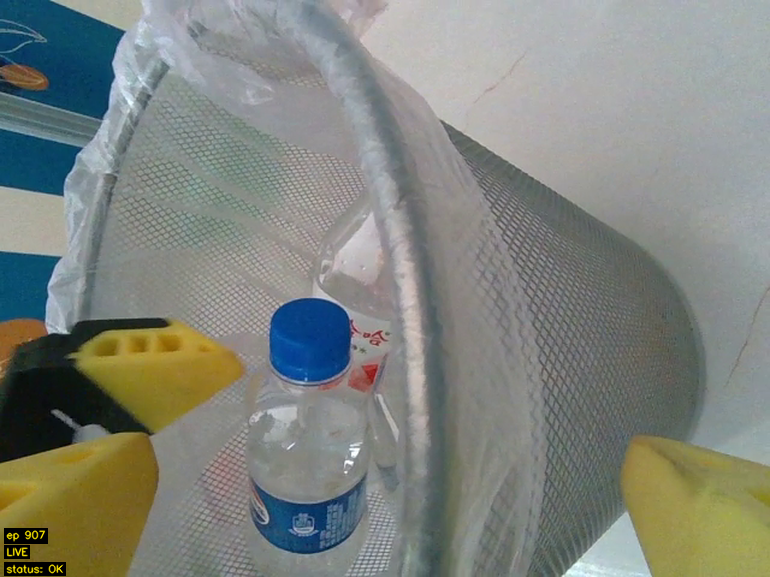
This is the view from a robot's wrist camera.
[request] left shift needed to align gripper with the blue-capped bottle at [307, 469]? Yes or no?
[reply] yes
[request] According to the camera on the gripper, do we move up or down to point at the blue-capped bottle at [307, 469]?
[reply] down
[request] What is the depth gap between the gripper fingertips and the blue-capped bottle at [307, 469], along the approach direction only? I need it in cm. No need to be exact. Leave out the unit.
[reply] 6
